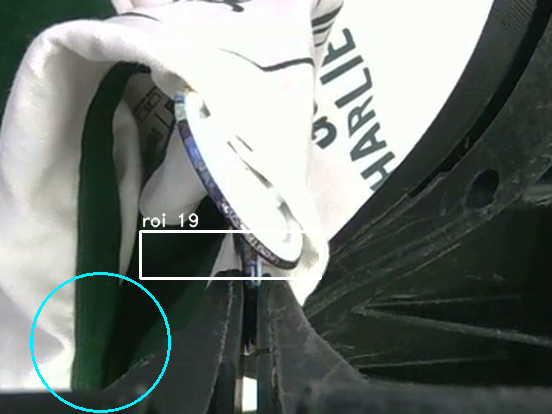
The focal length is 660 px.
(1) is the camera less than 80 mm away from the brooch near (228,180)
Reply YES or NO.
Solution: NO
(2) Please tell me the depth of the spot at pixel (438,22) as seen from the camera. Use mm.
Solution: 393 mm
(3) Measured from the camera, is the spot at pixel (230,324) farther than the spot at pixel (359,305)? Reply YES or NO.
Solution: NO
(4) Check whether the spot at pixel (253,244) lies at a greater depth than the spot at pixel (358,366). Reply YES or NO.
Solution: NO
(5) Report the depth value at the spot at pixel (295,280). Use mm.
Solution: 151 mm
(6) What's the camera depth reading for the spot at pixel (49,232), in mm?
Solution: 170 mm
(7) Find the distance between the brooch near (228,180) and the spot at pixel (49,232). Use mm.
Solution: 65 mm
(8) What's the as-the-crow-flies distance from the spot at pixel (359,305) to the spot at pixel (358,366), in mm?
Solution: 22 mm
